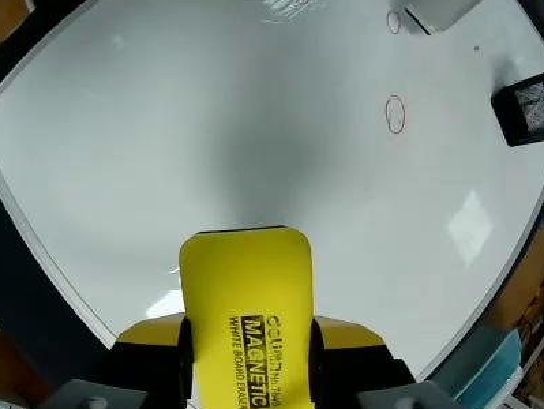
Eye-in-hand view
What's the camera depth reading for the eraser at (247,331)? Tell me briefly. -> 94 millimeters, roughly.
Could you tell me how far apart the eraser at (247,331) and point (360,344) really are? Answer in a sentence. -> I get 39 millimeters.
Is it the case that point (406,348) is closer to the camera than point (142,165)? Yes or no? -> no
From where this photo was taken, how far away is point (491,231)? Tell me briefly. -> 281 millimeters.
Estimate, in the real 3D scene, the distance from point (142,165) to point (227,32). Answer in a sentence. -> The distance is about 146 millimeters.
